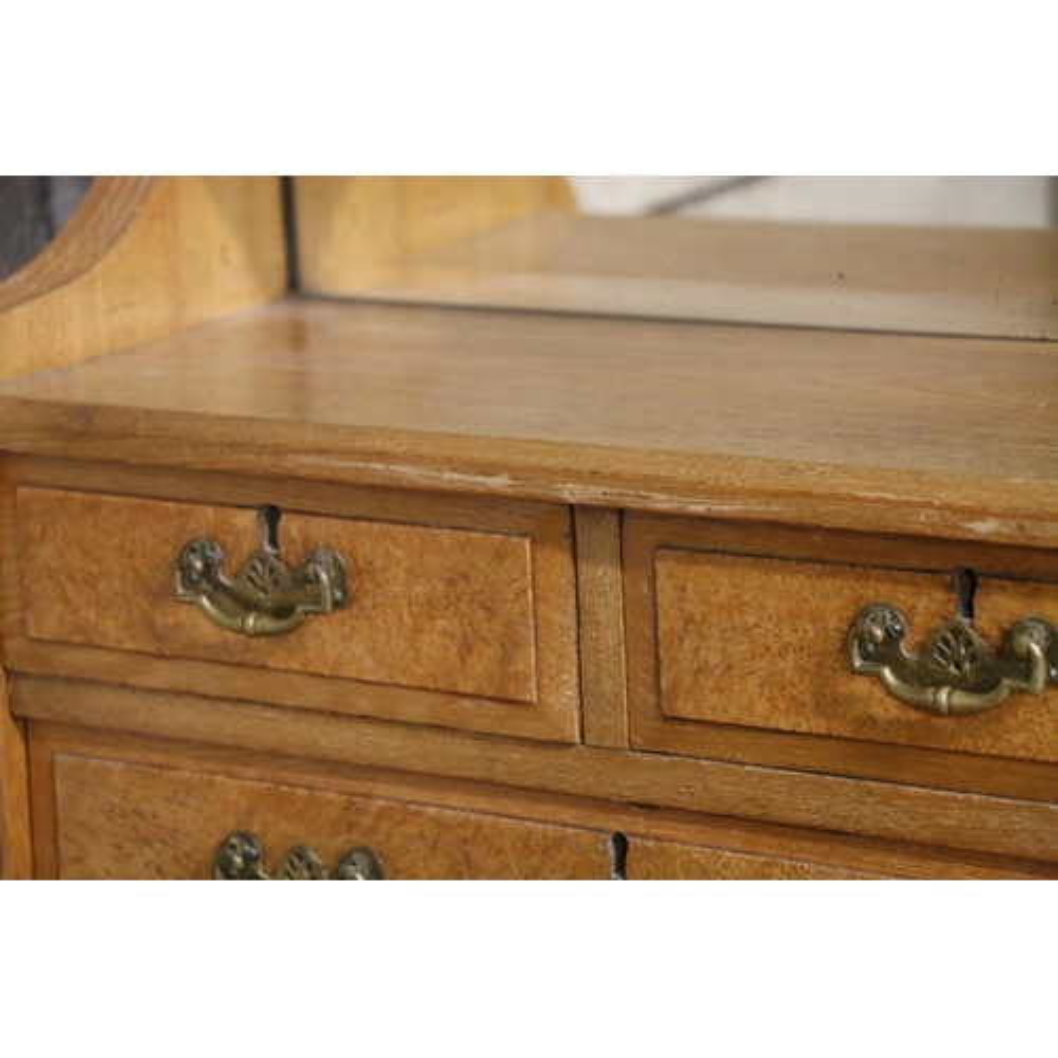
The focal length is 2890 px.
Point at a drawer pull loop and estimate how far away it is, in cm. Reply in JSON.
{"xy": [259, 585], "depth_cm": 174.9}
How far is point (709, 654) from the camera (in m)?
1.66
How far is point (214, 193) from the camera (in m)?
2.00
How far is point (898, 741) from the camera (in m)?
1.63
